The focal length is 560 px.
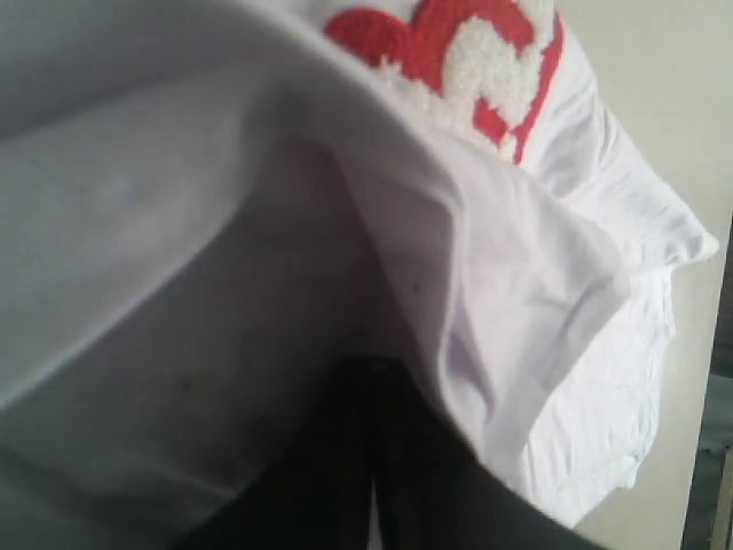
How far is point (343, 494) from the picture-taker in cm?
7.0

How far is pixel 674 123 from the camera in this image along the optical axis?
0.489 metres

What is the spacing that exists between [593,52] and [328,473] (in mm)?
309

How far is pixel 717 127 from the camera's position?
2.170 ft

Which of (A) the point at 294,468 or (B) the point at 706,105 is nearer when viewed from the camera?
(A) the point at 294,468

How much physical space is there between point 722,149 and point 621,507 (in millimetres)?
462

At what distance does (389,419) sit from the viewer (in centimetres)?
9.0

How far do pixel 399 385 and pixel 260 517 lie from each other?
41 mm

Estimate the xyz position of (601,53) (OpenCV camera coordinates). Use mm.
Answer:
(136, -113, 326)

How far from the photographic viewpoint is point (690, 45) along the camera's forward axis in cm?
50.2

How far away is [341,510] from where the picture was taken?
0.218 ft

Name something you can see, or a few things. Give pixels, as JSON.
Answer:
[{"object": "cloth", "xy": [517, 299]}, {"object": "logo", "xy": [458, 56]}]

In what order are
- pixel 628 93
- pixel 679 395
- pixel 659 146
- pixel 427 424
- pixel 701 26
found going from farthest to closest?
pixel 679 395
pixel 701 26
pixel 659 146
pixel 628 93
pixel 427 424

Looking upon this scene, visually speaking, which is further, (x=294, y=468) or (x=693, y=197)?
(x=693, y=197)

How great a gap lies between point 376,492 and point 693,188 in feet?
1.973

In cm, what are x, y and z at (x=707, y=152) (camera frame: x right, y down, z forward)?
(37.7, -10.7, 62.7)

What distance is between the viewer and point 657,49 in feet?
1.385

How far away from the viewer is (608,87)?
1.137 ft
